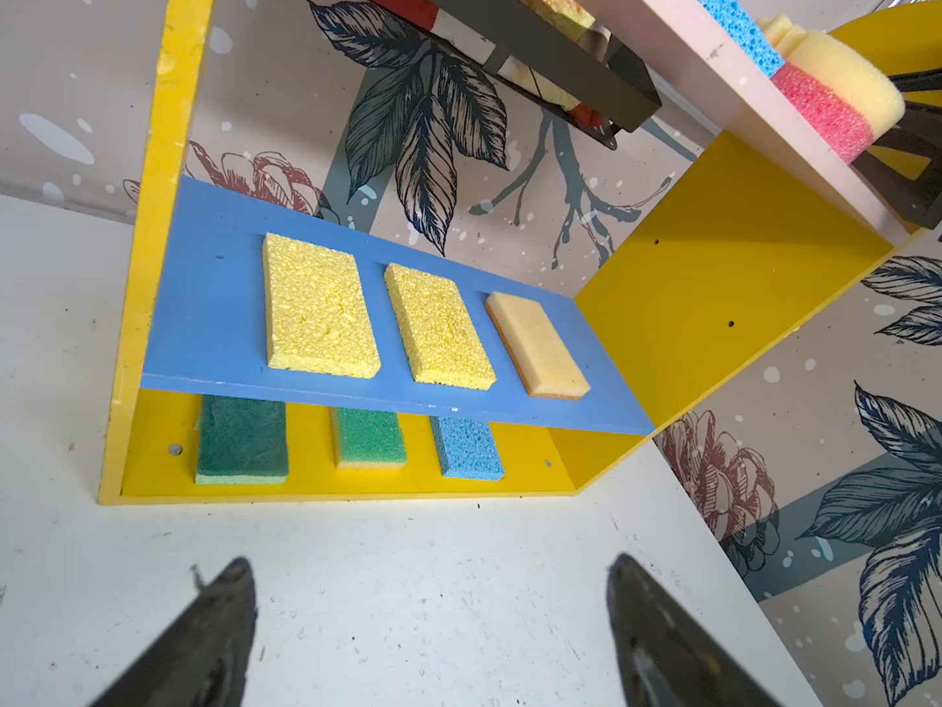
finger-to-blue board at x=204, y=321 gap (inches) = 10
